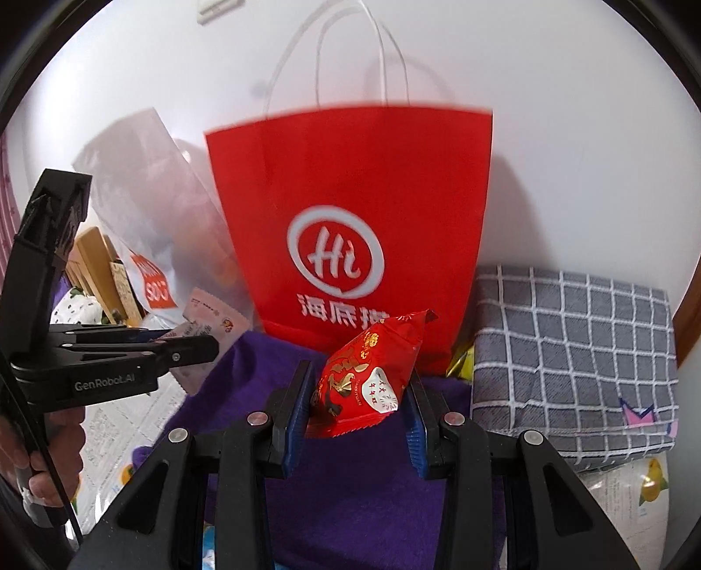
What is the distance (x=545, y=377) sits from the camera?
210 mm

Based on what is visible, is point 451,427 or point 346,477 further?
point 346,477

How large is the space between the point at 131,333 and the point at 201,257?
0.477 ft

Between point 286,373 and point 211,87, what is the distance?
413 millimetres

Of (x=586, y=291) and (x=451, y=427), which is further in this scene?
(x=586, y=291)

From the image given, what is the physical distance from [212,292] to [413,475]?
0.966 feet

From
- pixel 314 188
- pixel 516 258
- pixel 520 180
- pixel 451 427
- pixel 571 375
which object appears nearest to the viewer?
pixel 451 427

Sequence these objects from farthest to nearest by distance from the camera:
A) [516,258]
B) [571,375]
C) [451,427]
[516,258]
[571,375]
[451,427]

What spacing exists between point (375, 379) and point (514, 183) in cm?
28.0

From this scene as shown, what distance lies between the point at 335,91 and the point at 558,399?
39.9cm

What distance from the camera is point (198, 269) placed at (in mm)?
271

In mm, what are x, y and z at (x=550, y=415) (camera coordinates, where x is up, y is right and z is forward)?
(-106, 177, 182)

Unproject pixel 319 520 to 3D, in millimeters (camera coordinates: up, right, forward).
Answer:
(-192, -31, 173)

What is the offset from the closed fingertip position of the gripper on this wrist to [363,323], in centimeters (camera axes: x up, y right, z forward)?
(1.3, 0.6, 12.4)

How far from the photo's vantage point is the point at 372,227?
0.19 metres

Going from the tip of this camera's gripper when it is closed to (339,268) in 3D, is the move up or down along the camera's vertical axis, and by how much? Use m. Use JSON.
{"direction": "up", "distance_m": 0.061}

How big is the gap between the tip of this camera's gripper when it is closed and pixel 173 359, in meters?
0.11

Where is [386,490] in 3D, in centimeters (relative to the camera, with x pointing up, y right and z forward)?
(-17.1, 2.7, 19.6)

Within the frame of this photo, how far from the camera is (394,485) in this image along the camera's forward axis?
19.9 centimetres

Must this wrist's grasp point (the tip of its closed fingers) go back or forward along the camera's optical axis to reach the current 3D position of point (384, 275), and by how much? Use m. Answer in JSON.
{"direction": "forward", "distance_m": 0.082}

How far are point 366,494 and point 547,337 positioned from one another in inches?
9.62

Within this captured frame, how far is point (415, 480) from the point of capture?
0.658 ft

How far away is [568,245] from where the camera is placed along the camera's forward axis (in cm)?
25.7

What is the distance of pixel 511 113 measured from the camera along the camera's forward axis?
19.9cm

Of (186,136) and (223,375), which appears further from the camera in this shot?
(186,136)

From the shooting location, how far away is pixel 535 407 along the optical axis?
189 millimetres

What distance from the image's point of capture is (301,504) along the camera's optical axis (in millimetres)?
186
